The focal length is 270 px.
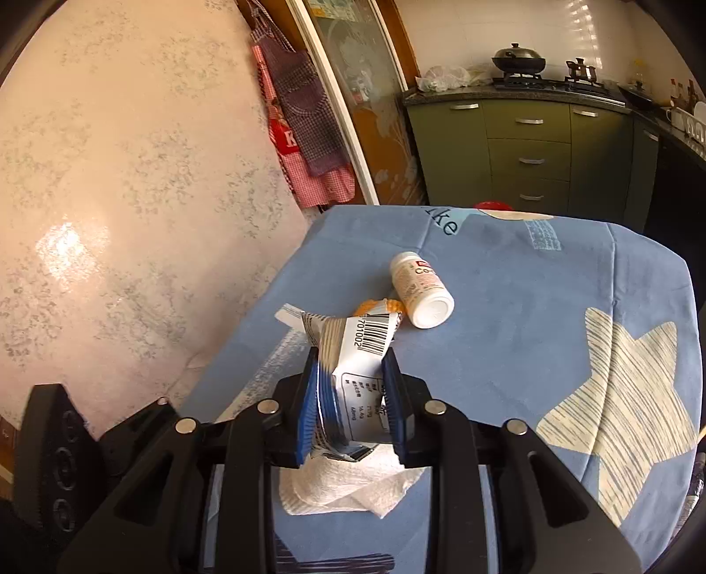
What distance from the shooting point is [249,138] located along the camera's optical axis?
863mm

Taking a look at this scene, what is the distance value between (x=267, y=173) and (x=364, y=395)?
1.05 m

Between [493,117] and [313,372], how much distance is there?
1.46 metres

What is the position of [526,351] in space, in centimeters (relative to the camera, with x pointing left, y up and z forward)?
(-16.7, -5.8, 21.2)

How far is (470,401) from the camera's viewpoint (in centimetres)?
20.4

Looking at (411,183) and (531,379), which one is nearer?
(531,379)

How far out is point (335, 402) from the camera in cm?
10.3

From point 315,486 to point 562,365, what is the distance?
0.753 ft

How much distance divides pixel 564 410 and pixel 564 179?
1449mm

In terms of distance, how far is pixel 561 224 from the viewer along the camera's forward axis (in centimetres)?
27.3

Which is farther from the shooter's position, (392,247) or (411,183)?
(411,183)

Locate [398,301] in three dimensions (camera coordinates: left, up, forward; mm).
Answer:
(-52, -12, 280)

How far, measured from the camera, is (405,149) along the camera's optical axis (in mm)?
1280

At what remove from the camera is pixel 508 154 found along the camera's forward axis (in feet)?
3.61

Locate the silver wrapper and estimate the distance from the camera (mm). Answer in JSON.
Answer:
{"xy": [353, 353], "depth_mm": 110}

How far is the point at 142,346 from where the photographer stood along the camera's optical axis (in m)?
0.65

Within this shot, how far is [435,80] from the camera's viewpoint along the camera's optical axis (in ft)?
3.81
